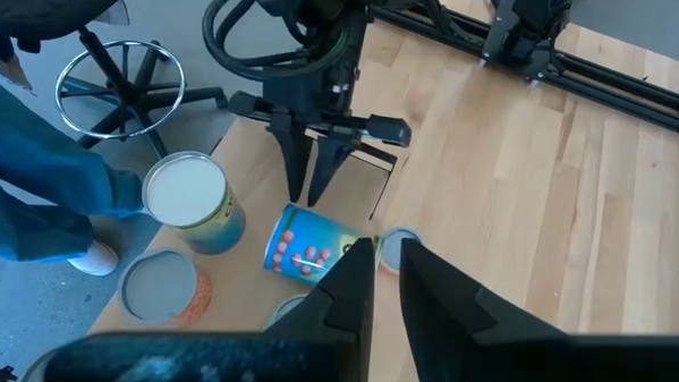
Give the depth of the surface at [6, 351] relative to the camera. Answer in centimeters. Approx. 111 cm
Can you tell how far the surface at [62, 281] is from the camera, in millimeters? Approx. 1203 mm
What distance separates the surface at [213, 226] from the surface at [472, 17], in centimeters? Approx. 70 cm
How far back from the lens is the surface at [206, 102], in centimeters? Approx. 151 cm
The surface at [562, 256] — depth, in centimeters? Approx. 57 cm
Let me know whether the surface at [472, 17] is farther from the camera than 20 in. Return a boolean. True
